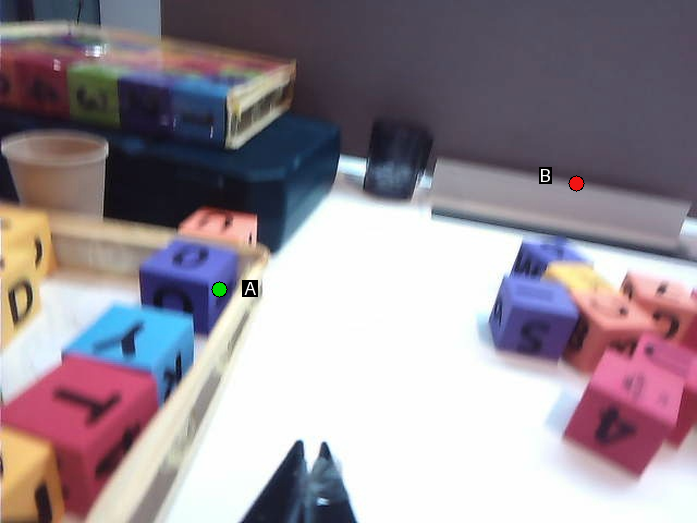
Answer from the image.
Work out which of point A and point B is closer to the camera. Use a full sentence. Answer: Between point A and point B, the one closer to the camera is point A.
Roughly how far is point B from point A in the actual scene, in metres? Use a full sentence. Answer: Going straight from point B to point A covers 0.588 m.
